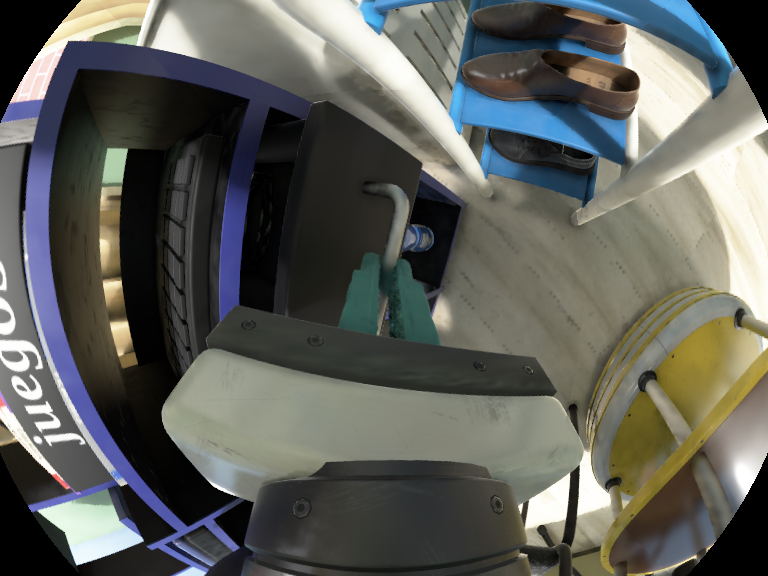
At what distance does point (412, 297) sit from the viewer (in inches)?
5.04

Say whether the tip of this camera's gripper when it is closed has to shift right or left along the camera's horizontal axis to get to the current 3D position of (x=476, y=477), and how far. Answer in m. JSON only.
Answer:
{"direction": "right", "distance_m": 0.017}

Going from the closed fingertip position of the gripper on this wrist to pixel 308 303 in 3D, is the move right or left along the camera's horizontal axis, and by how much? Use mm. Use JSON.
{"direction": "left", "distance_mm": 50}

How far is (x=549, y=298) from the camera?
0.543 m

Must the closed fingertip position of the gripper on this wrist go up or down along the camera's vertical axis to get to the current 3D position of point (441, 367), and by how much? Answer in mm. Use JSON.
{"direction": "down", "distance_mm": 36}

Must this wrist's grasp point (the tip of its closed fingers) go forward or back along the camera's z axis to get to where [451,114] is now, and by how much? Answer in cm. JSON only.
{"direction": "forward", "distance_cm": 6.4}

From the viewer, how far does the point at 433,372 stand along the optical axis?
0.067 metres

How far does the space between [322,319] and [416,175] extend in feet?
0.520

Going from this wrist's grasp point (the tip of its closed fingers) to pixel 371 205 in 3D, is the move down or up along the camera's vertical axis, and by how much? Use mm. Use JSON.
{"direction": "up", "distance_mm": 50}

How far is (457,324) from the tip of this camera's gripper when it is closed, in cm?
55.3

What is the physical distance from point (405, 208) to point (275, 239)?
26.5 cm

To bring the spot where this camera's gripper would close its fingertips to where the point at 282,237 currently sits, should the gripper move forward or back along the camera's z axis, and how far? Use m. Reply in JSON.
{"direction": "back", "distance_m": 0.044}

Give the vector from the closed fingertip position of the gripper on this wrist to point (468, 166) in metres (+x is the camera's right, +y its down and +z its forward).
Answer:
(0.137, -0.184, 0.173)

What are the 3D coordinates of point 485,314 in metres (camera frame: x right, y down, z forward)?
(0.274, 0.071, 0.639)

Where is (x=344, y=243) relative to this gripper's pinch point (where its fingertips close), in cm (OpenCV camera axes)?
(-2.8, -1.9, -1.2)

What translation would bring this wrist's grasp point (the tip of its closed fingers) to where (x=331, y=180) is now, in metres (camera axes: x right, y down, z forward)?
(-0.032, -0.053, -0.044)

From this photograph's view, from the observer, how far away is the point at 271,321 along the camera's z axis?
0.229ft

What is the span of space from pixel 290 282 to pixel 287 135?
124 millimetres

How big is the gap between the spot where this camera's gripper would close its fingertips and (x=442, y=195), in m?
0.358

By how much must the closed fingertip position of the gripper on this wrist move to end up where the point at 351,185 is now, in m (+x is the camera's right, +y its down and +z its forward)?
(-0.022, -0.056, -0.028)
